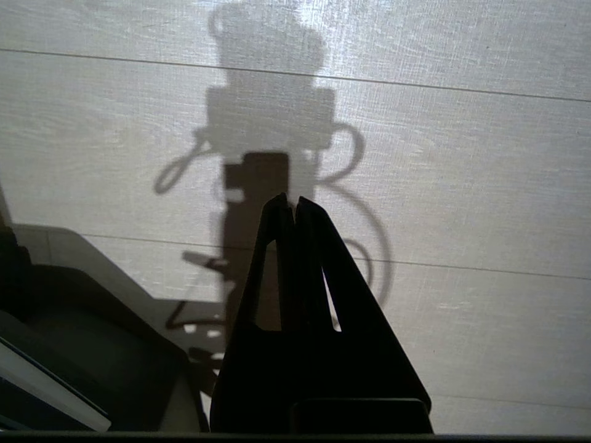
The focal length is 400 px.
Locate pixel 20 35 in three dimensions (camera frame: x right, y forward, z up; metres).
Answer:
(-0.264, 0.362, 0.178)

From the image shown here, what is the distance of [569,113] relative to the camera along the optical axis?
16.14 inches

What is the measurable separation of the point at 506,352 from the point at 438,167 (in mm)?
257

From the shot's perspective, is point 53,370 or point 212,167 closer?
point 53,370

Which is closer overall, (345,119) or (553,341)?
(345,119)

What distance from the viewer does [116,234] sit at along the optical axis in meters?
0.441

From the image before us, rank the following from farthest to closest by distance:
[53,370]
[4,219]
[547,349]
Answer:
[547,349] → [4,219] → [53,370]

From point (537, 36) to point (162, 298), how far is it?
47.1 cm

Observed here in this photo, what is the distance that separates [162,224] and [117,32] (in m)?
0.197

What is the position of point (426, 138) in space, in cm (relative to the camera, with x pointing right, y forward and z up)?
(12.9, 41.3, 8.2)

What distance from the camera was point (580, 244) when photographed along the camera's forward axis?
462mm

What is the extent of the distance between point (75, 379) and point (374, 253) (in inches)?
12.46

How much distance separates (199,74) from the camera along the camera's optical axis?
0.383m

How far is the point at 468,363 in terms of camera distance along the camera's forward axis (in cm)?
51.4

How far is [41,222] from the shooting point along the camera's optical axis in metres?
0.432

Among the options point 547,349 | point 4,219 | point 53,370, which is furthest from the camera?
point 547,349

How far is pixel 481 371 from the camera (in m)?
0.520

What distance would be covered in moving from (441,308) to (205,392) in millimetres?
322

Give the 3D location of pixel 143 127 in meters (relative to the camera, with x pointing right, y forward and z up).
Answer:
(-0.157, 0.399, 0.096)

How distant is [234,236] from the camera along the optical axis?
0.446 meters

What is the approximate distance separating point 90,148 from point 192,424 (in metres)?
0.333

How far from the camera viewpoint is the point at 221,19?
1.201 feet
